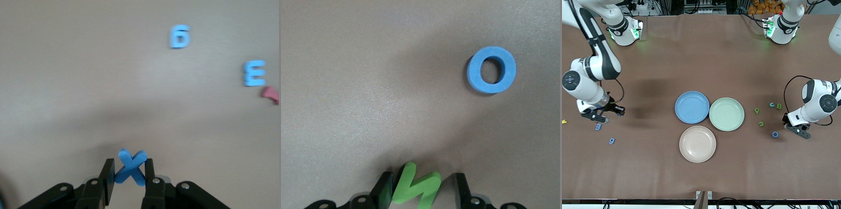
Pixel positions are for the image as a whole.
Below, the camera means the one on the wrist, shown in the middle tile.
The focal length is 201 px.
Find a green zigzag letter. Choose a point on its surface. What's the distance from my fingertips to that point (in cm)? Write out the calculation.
Where the fingertips would meet: pixel (423, 188), depth ≈ 16.4 cm
Green zigzag letter: pixel (418, 190), depth ≈ 14.7 cm
Ahead = object depth - fingertip depth = 14.7 - 16.4 = -1.7 cm
Right of the fingertips ≈ -0.3 cm
Down from the fingertips ≈ -0.5 cm
Distance = sqrt(ahead^2 + right^2 + down^2) = sqrt((-1.7)^2 + (-0.3)^2 + (-0.5)^2) = 1.8 cm
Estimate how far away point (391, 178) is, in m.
0.15
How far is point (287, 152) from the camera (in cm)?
15.1
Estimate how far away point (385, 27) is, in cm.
14.1
